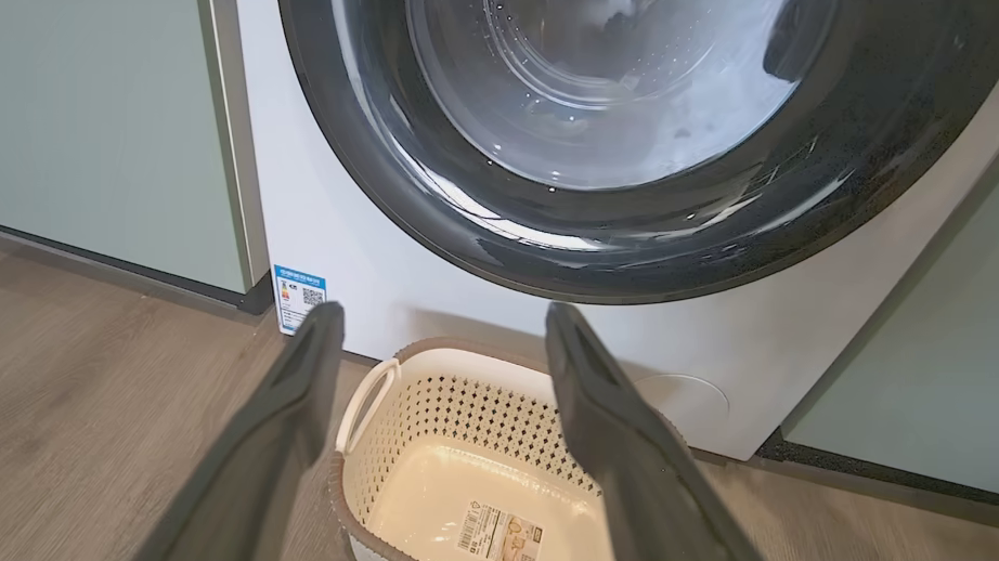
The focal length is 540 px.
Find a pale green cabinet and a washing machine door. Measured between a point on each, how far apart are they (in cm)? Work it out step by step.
Pale green cabinet: at (26, 82), depth ≈ 55.3 cm
Washing machine door: at (894, 137), depth ≈ 33.0 cm
Offset across the image ≈ 73.4 cm
Depth offset = 55.3 − 33.0 = 22.3 cm
Total distance = √(offset across the image² + depth offset²) = √(73.4² + 22.3²) = 76.7 cm
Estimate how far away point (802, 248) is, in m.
0.39
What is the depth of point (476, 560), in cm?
51.3
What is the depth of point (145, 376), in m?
0.66
